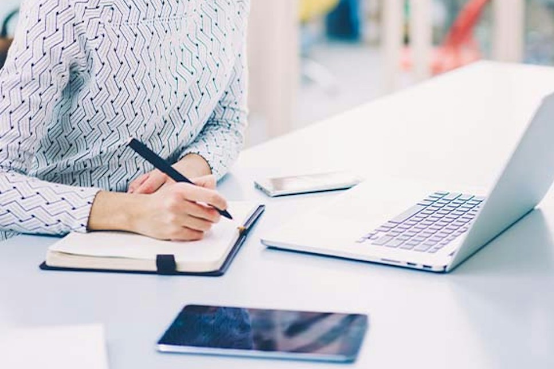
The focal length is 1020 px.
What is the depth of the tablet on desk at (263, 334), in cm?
101.9
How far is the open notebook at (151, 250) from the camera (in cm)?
121.1
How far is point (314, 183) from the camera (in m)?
1.539
